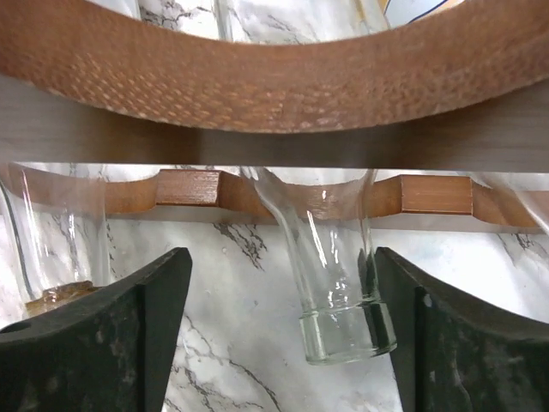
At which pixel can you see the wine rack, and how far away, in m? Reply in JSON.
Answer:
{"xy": [291, 86], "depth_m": 0.053}

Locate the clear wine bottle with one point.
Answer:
(334, 275)

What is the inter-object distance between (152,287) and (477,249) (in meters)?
0.14

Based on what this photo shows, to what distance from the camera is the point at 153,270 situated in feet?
0.38

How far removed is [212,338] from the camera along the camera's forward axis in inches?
7.11

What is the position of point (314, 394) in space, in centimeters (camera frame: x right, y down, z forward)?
(1.9, 8.7, 17.0)

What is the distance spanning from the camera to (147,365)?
4.17 inches

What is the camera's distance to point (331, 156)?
0.06 m

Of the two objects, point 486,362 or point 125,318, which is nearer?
point 486,362

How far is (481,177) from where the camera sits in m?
0.15

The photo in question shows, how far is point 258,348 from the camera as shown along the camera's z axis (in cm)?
17.7

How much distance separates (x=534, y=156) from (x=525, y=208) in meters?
0.10

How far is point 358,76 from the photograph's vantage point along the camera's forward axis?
0.164ft

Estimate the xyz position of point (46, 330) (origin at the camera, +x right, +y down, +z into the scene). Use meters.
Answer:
(-0.043, 0.023, 0.072)

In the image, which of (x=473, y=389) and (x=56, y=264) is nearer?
(x=473, y=389)

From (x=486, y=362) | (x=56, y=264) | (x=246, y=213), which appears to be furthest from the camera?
(x=246, y=213)

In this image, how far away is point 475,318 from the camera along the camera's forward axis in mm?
74

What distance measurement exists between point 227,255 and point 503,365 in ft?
0.47

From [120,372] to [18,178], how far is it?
8.6 centimetres
